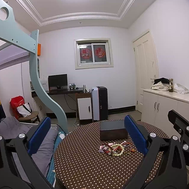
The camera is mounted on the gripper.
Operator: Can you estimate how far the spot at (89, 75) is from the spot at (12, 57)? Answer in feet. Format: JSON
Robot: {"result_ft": 6.0}
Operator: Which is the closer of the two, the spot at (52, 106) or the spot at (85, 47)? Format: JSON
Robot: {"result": "spot at (52, 106)"}
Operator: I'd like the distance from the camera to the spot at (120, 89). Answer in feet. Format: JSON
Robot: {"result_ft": 8.0}
